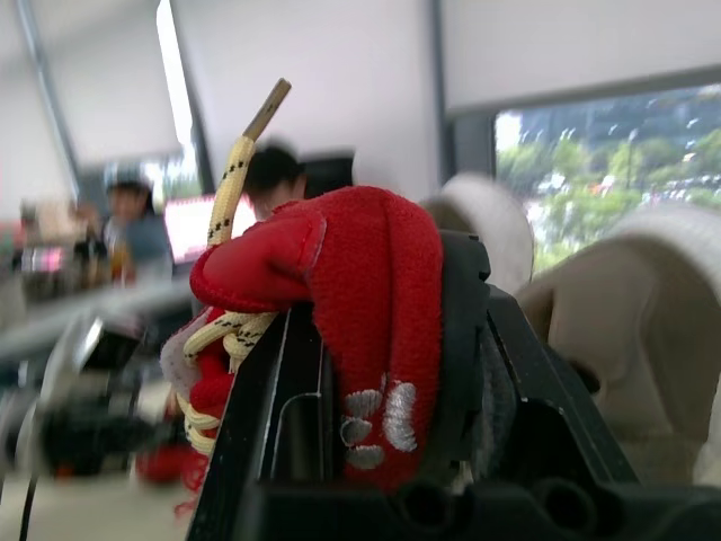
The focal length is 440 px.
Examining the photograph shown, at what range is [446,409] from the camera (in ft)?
0.223

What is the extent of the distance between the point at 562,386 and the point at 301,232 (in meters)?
0.045

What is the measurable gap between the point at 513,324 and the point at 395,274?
0.022m

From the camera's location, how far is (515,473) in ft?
0.210

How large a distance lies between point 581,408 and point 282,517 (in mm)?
42

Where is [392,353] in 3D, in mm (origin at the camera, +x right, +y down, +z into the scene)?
(5, 13, 66)

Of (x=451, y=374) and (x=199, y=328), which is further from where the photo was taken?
(x=199, y=328)

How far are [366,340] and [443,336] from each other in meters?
0.012

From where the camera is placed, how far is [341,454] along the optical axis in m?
0.071

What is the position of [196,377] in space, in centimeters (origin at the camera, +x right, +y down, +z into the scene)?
(-3.7, 2.5, 10.1)

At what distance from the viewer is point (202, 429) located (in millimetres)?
102

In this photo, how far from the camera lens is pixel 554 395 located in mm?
61

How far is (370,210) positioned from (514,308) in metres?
0.030

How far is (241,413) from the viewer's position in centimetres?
6.1

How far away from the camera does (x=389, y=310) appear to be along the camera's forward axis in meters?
0.067

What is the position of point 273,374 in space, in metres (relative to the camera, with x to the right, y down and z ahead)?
(-0.012, 0.016, 0.065)

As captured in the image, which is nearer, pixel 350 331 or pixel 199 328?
pixel 350 331

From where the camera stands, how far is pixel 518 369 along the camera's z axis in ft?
0.206

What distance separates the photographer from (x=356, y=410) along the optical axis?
68 millimetres
